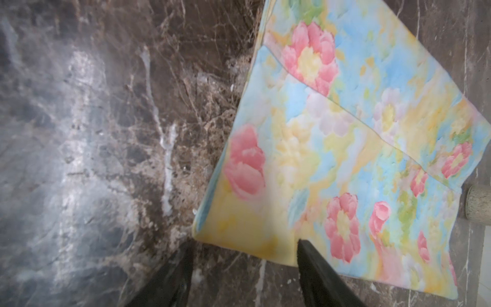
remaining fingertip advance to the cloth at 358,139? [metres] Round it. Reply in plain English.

For the fingertips to be even with the cloth at 358,139, the arm must advance 0.07 metres.

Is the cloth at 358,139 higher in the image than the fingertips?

Yes.

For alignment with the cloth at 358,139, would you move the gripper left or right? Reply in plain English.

To bring the tool in line with the cloth at 358,139, nudge it right.

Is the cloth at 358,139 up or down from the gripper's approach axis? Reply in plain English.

For pointing at the cloth at 358,139, the required vertical shift in the gripper's own frame is up.

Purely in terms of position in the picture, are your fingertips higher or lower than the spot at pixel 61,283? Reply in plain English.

The fingertips are higher in the picture.

